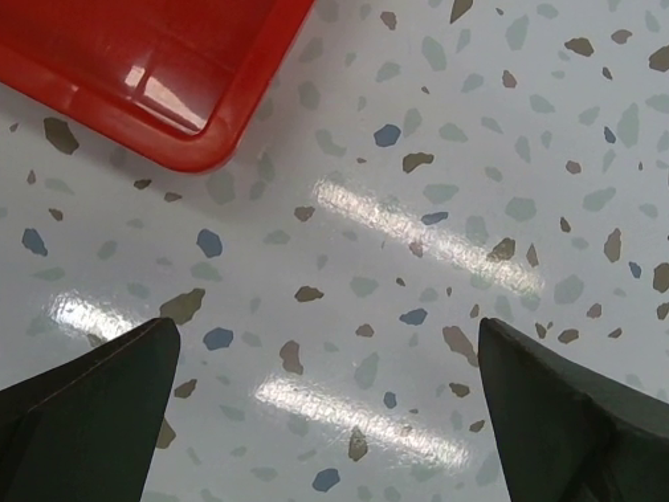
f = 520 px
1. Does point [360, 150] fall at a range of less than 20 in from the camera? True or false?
True
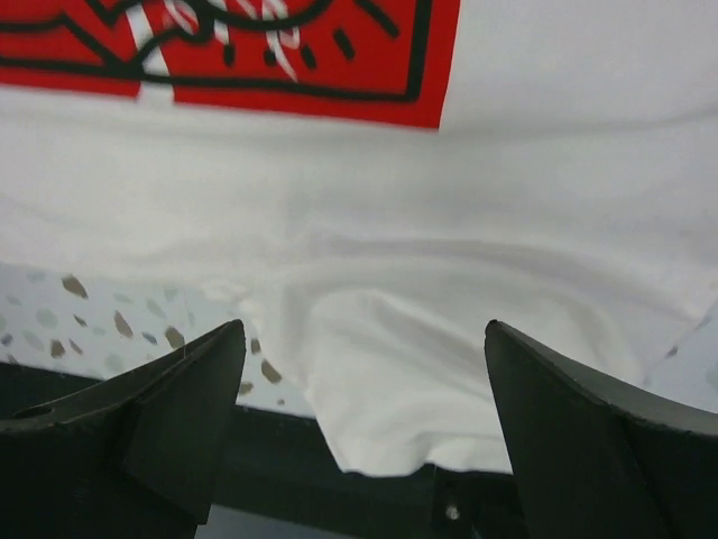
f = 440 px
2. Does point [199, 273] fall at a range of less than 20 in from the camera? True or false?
True
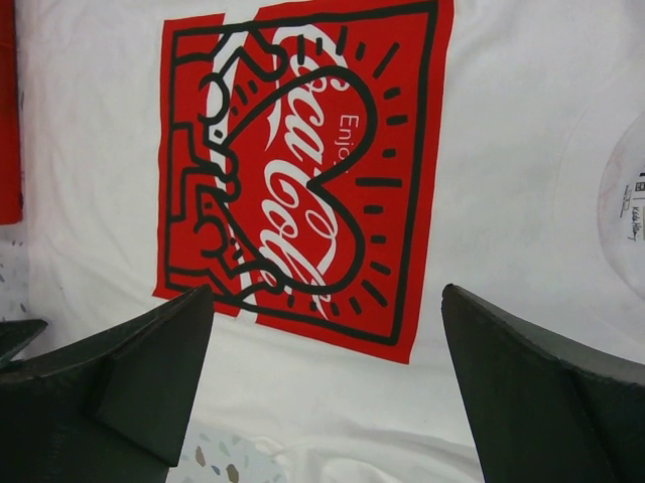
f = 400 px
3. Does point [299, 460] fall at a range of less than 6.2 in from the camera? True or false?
False
